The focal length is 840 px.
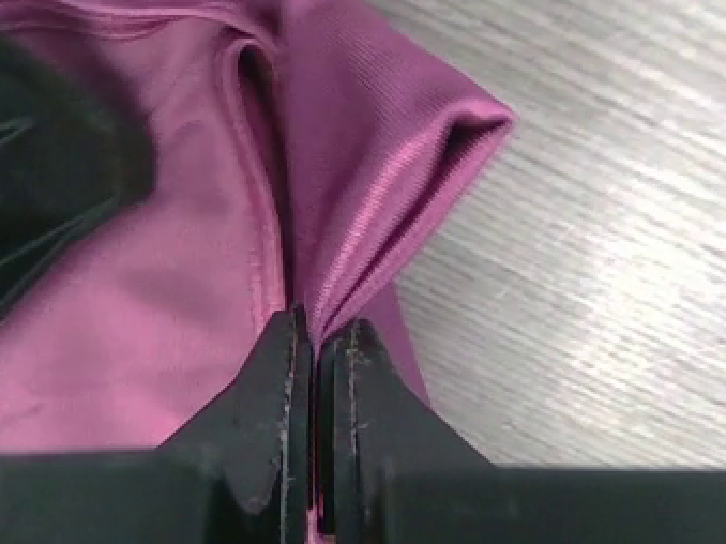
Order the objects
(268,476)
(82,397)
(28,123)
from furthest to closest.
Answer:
(82,397)
(28,123)
(268,476)

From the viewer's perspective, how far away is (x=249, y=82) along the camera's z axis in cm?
16.6

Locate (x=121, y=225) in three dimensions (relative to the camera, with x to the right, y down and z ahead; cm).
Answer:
(-5.1, -1.0, 17.6)

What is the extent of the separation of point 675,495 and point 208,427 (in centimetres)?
6.7

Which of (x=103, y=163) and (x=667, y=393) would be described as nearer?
(x=103, y=163)

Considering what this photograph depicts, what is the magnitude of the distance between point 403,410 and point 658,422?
10.9 cm

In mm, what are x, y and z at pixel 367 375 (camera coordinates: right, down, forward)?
(0, 14, 112)

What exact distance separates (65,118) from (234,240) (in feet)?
0.143

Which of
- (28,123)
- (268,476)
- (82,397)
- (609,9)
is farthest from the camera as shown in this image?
(82,397)

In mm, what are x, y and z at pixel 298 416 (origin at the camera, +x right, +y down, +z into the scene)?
(-8, 18, 105)

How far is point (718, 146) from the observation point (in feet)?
0.559

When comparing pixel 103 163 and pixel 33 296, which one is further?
pixel 33 296

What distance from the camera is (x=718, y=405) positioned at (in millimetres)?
186

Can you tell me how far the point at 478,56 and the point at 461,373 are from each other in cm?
6.9

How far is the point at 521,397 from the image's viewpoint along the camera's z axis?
18.9 centimetres

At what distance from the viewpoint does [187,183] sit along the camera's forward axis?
0.566 ft

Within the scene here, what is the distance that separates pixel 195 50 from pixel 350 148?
0.048m

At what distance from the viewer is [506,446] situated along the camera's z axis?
0.631 feet

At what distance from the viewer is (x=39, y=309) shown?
0.178 metres

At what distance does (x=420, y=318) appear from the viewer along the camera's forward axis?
18.5cm

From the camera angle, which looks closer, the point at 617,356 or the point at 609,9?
the point at 609,9

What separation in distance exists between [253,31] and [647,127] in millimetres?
81

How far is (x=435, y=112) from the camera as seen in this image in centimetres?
13.1
